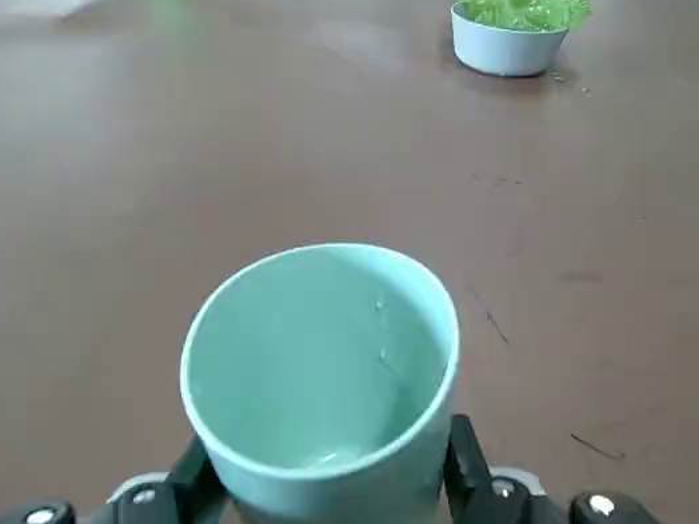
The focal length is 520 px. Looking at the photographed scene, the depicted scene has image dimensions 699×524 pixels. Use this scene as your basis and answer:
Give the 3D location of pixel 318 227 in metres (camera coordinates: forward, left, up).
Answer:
(0.300, 0.018, 0.020)

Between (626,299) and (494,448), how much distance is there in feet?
0.396

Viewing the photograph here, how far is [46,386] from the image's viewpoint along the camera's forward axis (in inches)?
8.44

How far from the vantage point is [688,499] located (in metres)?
0.183

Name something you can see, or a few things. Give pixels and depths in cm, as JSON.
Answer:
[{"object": "green cup", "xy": [322, 382], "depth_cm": 16.9}, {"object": "bowl", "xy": [504, 48], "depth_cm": 46.9}]

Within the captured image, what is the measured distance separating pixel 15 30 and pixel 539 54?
0.538 meters

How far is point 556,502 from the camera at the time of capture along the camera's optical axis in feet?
0.595

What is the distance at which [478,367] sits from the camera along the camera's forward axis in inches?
8.90

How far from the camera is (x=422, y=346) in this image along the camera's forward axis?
149mm

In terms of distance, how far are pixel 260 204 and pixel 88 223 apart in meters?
0.097

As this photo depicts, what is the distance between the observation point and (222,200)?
1.046 feet

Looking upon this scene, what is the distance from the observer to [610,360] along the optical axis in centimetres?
23.0

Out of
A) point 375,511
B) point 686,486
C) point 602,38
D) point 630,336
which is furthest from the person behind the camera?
point 602,38

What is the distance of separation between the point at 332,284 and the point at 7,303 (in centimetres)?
18.5

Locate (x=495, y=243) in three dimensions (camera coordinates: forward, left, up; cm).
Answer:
(29.4, -8.4, 1.1)

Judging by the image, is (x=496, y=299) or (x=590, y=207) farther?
(x=590, y=207)

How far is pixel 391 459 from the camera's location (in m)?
0.101

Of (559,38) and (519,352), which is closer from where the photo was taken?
(519,352)
